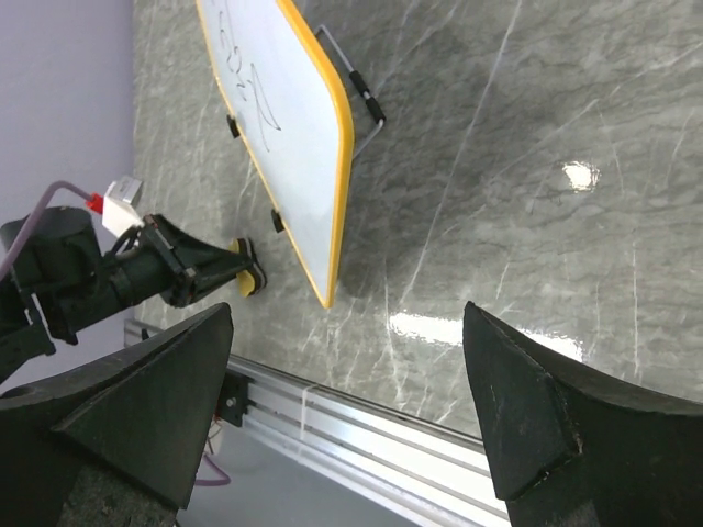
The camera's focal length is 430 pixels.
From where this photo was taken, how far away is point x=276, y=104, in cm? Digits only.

29.7

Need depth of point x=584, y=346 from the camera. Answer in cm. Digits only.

30.5

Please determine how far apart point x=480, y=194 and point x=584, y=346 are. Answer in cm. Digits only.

13.8

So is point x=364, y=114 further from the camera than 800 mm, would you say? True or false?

False.

